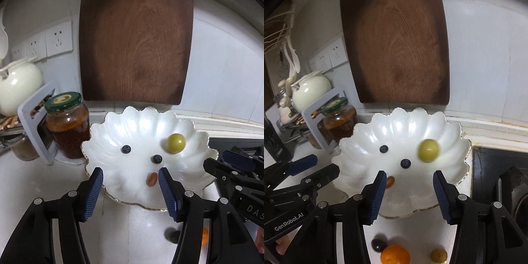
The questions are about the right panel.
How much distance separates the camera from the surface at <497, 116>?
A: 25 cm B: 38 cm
A

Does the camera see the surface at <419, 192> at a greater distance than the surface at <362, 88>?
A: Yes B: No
B

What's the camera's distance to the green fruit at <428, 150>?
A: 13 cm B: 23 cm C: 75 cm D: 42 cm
B

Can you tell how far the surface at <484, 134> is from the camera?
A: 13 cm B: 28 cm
B

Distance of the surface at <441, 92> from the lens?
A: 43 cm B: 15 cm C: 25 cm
C

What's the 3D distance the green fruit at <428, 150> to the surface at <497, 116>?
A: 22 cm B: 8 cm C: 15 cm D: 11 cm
A

